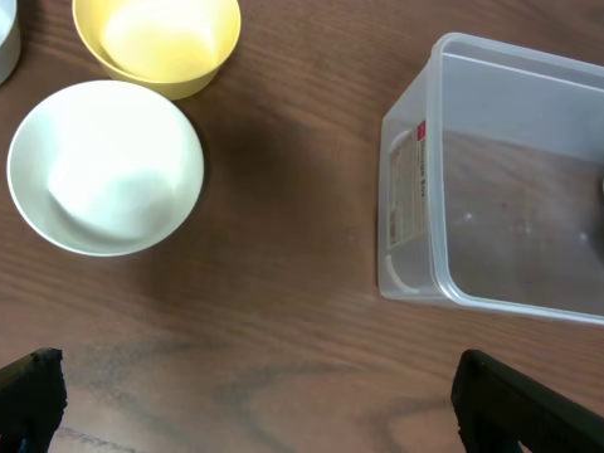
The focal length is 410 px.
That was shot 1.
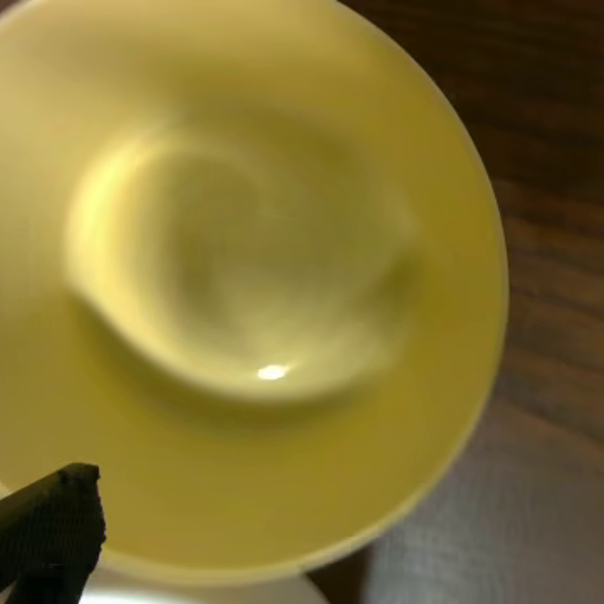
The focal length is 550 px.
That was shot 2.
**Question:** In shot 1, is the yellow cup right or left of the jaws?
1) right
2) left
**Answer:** 2)

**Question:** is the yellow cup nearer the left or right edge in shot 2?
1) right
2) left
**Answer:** 2)

